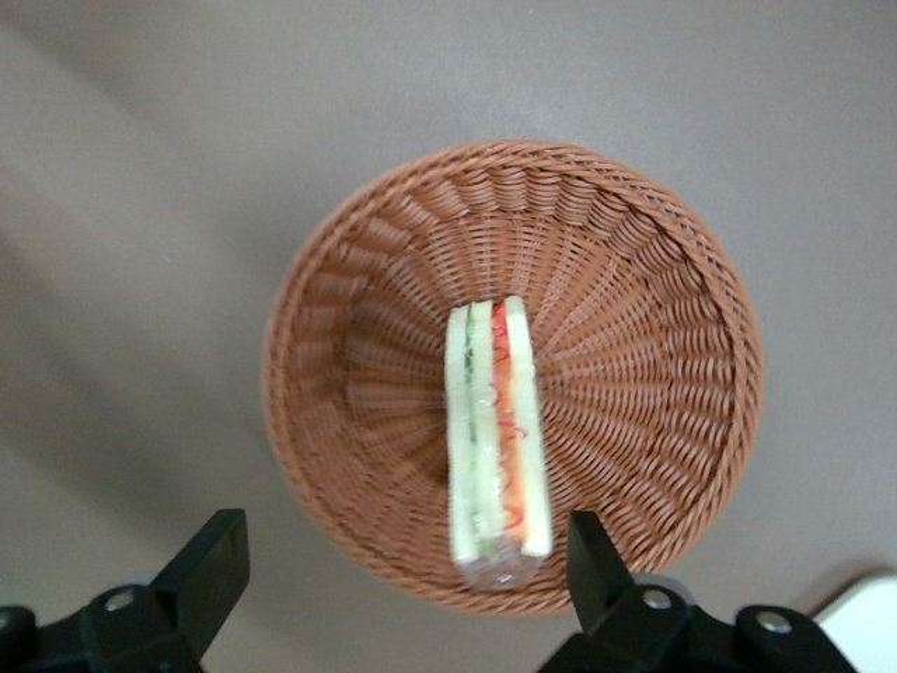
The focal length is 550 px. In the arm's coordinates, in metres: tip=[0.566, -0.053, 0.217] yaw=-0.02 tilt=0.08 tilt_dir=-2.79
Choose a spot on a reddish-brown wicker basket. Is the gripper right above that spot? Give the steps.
Reddish-brown wicker basket: at (646, 342)
Where the gripper would land: (449, 383)
Error right in the picture: about 0.124 m
Error up in the picture: about 0.014 m
Picture right, in the arm's axes = (cos(yaw), sin(yaw)) = (cos(-0.02), sin(-0.02)) = (1.000, -0.020)
Picture up, in the arm's axes = (-sin(yaw), cos(yaw)) = (0.020, 1.000)
Move = error right * picture right + error up * picture up = 0.124 * (1.000, -0.020) + 0.014 * (0.020, 1.000) = (0.124, 0.012) m
New position = tip + move = (0.566, -0.053) + (0.124, 0.012) = (0.690, -0.041) m
Distance to move = sqrt(0.124^2 + 0.012^2) = 0.125 m
Lined up (within 0.02 m)? 0.125 >= 0.02, so no
